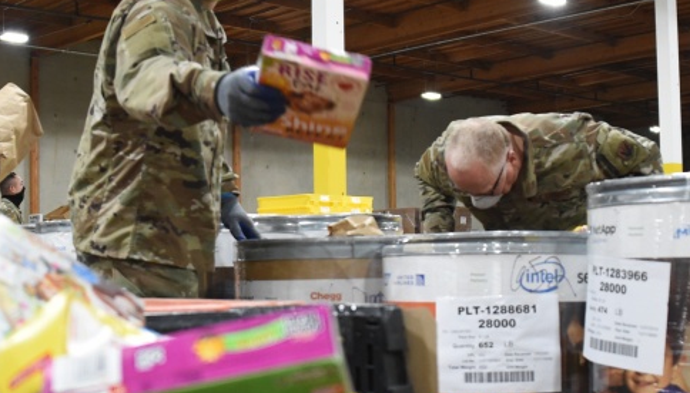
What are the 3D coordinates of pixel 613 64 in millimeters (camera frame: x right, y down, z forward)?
(4145, -2020, 15807)

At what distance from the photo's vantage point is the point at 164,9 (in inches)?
97.3

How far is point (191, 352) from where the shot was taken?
80cm

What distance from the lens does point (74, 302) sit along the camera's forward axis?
1.02 meters

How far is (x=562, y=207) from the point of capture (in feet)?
10.8

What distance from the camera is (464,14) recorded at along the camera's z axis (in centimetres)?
1246

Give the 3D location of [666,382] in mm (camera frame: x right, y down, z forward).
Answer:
(432, 251, 1346)

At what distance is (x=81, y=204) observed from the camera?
8.76 feet

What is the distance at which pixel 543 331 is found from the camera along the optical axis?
1.66 meters

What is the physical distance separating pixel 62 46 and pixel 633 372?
42.4 ft

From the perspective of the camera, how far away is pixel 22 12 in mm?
12087

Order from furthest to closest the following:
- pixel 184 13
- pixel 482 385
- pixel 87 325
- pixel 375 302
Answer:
pixel 184 13
pixel 375 302
pixel 482 385
pixel 87 325

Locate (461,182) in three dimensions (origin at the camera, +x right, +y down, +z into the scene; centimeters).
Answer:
(36, -4, 310)

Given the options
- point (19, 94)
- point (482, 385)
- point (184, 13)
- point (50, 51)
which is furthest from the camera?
point (50, 51)

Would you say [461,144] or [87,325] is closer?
[87,325]

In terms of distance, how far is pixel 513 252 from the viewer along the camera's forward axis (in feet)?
5.47

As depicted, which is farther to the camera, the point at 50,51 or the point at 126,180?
the point at 50,51

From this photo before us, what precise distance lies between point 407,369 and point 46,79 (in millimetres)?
12771

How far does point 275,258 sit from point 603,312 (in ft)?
2.78

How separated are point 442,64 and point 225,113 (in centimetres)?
1388

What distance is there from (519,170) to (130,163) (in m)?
1.25

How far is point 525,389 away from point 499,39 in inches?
513

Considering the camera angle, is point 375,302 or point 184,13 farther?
point 184,13
